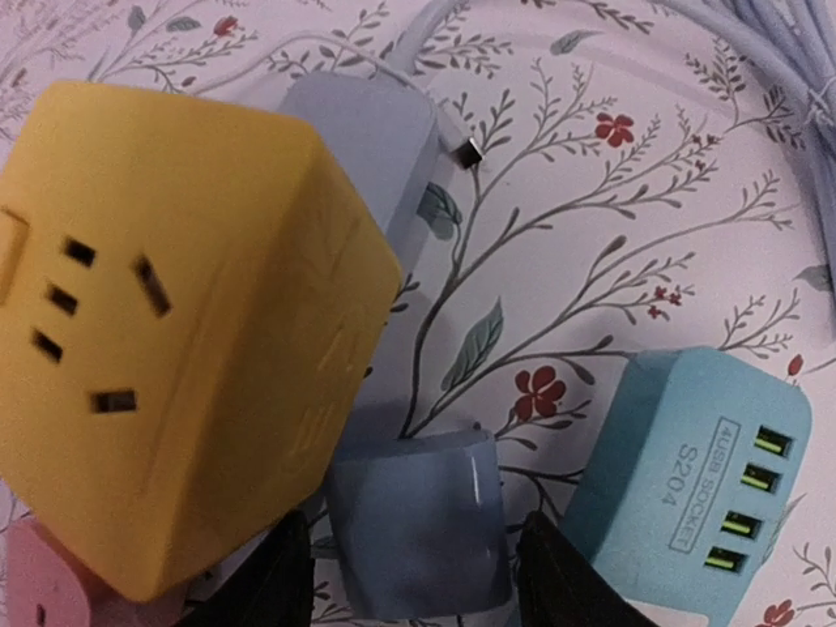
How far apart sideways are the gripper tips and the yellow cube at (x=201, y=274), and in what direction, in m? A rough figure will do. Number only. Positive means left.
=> 0.02
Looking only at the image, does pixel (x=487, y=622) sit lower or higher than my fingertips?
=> lower
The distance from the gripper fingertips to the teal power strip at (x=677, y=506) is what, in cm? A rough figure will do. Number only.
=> 6
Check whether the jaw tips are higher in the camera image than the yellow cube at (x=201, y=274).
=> no
